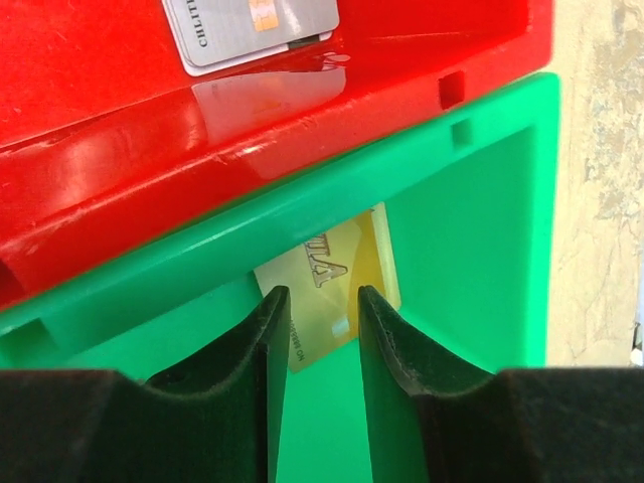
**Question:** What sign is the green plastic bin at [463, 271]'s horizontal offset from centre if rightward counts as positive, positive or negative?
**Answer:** Positive

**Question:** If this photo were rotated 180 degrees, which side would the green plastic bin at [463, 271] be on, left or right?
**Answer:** Left

